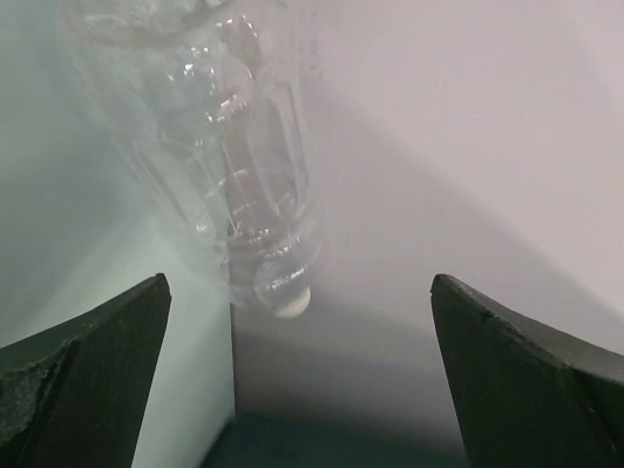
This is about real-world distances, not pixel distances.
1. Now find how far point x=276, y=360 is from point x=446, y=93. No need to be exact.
221 mm
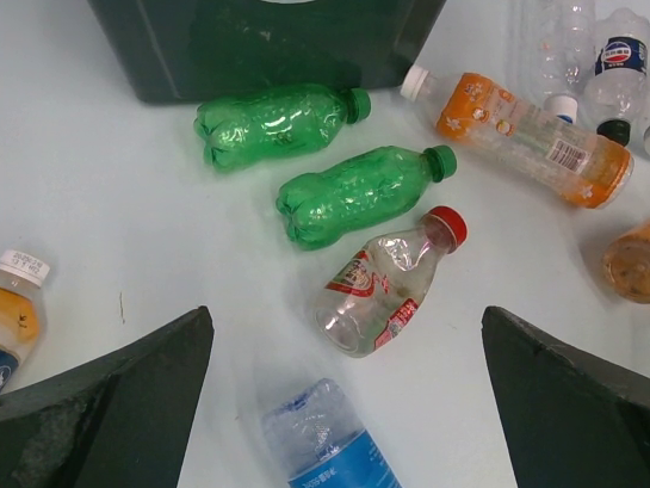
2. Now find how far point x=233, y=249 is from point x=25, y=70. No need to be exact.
254 mm
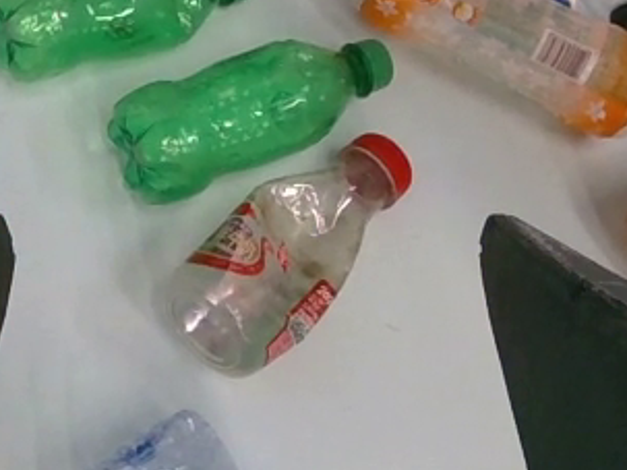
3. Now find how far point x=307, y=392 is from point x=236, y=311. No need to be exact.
75 mm
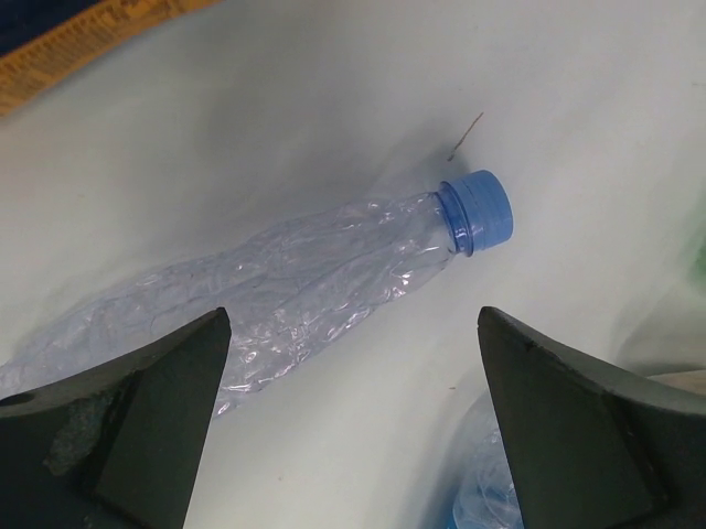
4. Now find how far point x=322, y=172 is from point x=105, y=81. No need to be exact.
93 mm
